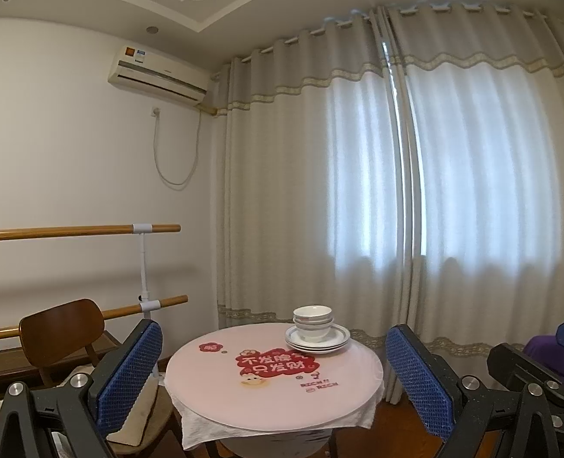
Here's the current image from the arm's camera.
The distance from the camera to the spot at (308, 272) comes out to 177 centimetres.
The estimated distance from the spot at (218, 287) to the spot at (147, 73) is 196 centimetres.
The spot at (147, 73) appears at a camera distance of 175 centimetres.
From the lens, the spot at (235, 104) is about 227 centimetres away.
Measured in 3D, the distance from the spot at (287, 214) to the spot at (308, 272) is 43 centimetres.
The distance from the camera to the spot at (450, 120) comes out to 127 centimetres.
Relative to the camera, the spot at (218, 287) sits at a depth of 234 centimetres.
